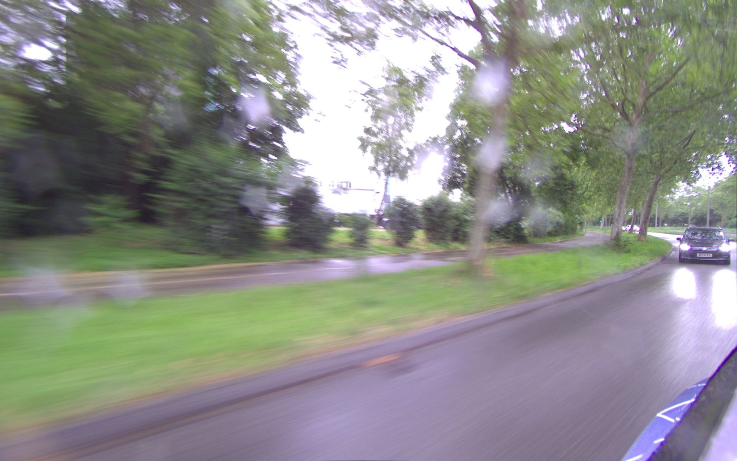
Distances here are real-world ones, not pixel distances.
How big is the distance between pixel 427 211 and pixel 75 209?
580 inches

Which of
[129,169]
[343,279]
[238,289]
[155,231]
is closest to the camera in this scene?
[238,289]

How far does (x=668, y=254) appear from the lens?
771 inches

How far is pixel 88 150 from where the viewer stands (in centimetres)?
1262

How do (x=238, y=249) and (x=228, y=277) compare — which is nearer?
(x=228, y=277)

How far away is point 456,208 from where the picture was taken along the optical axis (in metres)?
21.5

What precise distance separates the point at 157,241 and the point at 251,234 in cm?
290

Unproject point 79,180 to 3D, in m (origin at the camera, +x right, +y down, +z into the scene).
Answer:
(-9.55, -1.48, 12.80)

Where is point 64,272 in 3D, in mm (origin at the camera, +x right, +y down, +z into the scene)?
(-7039, 1049, 8961)

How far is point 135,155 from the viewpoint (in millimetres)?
14204

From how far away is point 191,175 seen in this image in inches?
447

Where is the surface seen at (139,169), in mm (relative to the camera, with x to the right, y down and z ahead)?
(-9993, -2401, 16959)

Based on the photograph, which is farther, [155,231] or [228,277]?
[155,231]

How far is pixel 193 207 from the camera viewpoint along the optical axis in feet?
37.6

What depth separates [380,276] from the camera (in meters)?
9.50

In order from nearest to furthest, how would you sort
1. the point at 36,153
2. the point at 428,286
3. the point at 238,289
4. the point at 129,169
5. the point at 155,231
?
1. the point at 238,289
2. the point at 428,286
3. the point at 36,153
4. the point at 155,231
5. the point at 129,169

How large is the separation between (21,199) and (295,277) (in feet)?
27.3

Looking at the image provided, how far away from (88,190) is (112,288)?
6.74 metres

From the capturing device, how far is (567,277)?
9.78 m

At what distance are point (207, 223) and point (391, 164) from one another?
23.3 meters

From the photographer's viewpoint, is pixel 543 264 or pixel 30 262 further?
pixel 543 264

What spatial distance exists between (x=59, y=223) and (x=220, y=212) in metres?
5.09

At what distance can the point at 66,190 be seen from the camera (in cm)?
1115
